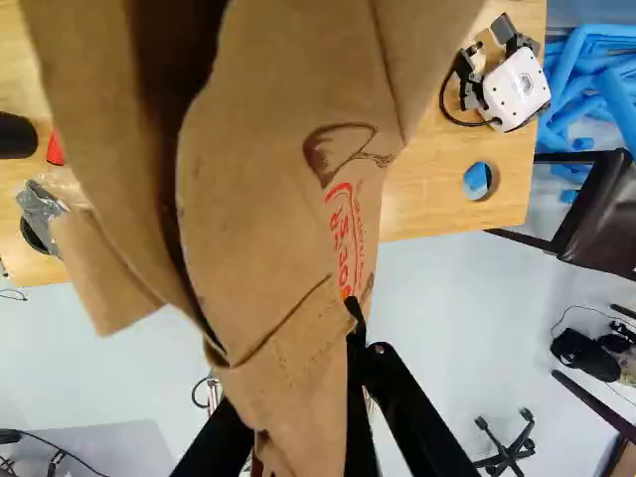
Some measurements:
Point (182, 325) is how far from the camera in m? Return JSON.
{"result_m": 1.26}
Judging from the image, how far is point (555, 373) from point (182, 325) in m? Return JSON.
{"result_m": 2.44}
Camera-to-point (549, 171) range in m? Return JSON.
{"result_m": 1.21}
